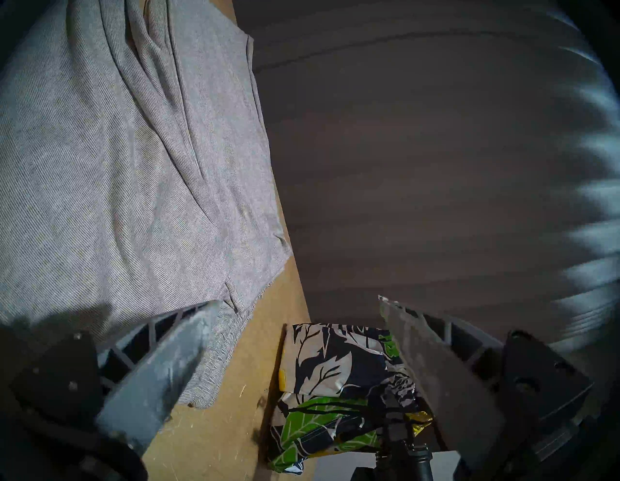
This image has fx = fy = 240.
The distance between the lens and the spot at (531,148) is 76.6 cm.
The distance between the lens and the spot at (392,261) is 107.9 cm.
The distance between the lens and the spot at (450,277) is 105.7 cm.
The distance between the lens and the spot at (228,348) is 28.3 cm.
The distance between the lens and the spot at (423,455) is 25.1 cm.
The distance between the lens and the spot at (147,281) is 18.9 cm.
